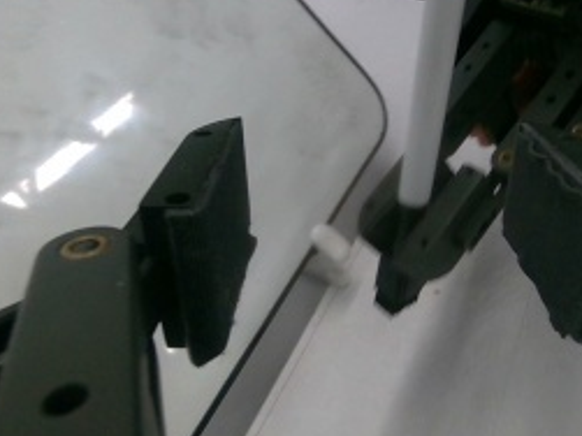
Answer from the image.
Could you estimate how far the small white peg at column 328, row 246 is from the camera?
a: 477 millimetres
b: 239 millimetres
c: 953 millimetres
b
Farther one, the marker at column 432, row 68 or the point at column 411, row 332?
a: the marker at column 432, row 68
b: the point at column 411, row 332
b
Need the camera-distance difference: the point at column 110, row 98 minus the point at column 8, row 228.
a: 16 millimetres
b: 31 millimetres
b
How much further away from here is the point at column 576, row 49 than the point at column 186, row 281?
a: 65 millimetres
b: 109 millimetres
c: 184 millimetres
a
